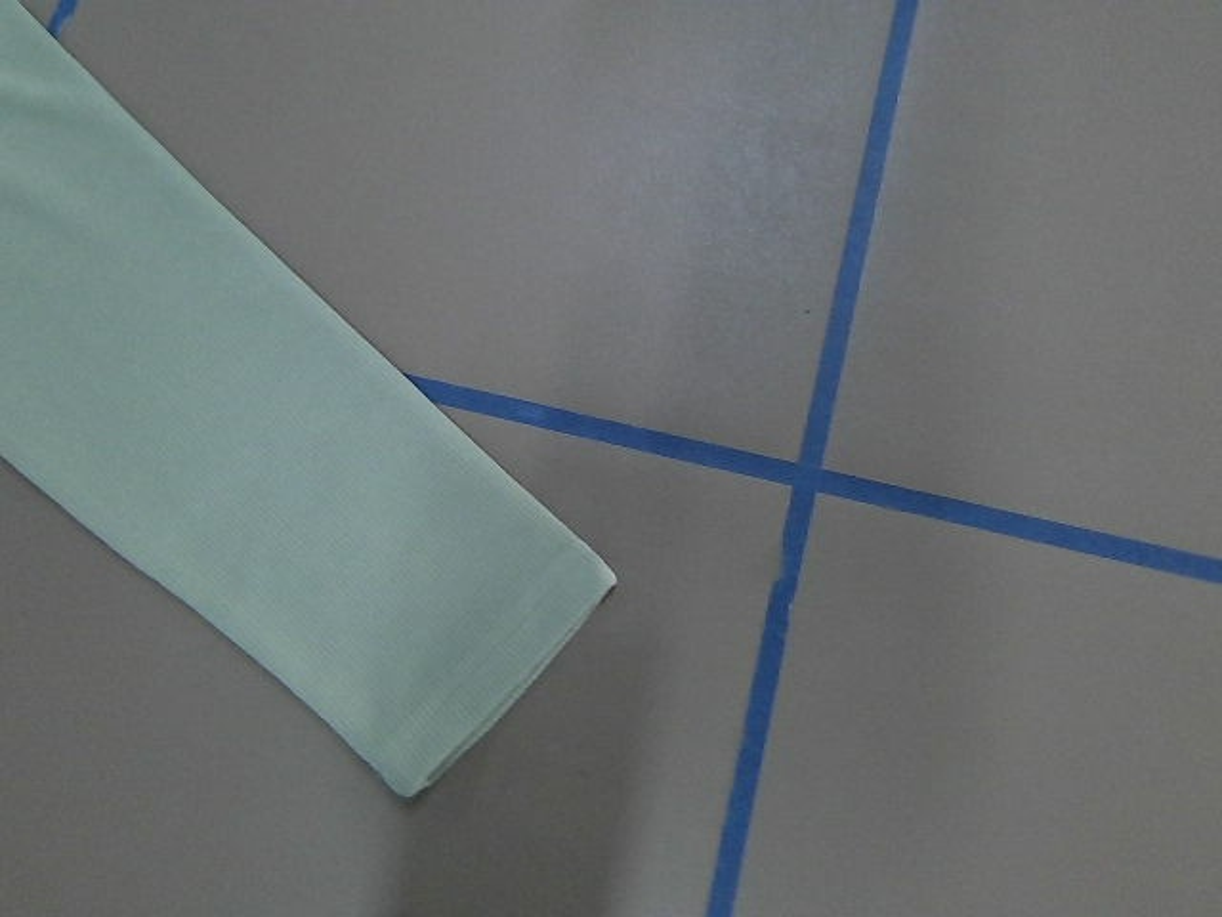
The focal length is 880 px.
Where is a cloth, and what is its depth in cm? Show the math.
Pixel: (201, 411)
Edge pixels: (88, 527), (312, 292)
Span in the image = √((312 − 88)² + (527 − 292)²) = 325 px
Actual span ≈ 14.1 cm
Distance = focal length × actual span / span in the image = 880 × 14.1 / 325 = 38.2 cm
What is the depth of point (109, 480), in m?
0.39
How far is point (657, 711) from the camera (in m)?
0.36
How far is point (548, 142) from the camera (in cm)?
40.9
